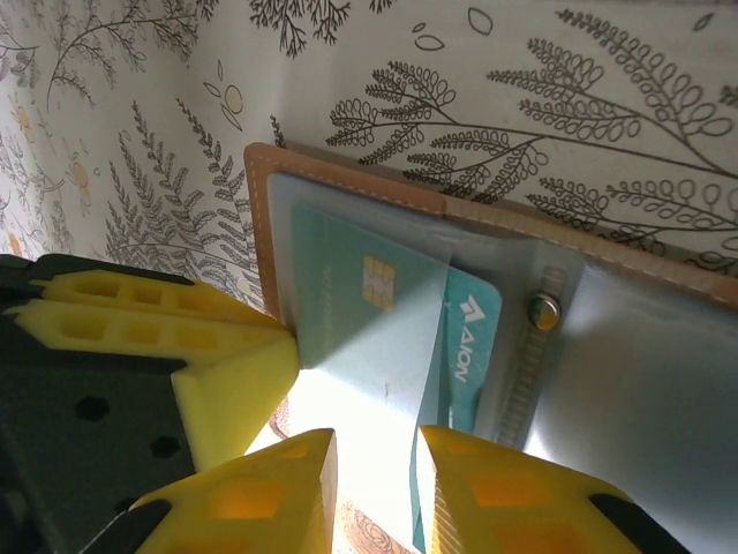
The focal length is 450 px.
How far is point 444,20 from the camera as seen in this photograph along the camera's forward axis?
7.9 cm

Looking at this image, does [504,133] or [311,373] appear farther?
[311,373]

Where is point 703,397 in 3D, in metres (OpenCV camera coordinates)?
(0.053, 0.019, 0.071)

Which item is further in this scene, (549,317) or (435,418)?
(435,418)

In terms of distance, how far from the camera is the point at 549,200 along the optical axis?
0.258 feet

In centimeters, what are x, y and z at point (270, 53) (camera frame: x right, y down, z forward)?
(-2.5, -5.4, 10.8)

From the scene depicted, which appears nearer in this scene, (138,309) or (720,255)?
(720,255)

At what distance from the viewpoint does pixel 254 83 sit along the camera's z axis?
11.4cm

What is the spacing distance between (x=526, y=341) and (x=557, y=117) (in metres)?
0.04

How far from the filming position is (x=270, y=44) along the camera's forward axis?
107 millimetres

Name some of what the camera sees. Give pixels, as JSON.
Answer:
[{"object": "clear grey pocket", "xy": [473, 252]}]

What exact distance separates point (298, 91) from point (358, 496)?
119mm

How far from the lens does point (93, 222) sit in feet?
0.70

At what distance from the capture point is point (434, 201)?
3.46 inches

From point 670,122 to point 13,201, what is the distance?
1.156 ft

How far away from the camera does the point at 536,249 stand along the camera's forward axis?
0.08 metres

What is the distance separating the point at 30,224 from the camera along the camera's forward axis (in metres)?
0.28

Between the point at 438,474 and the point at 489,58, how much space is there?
2.73 inches
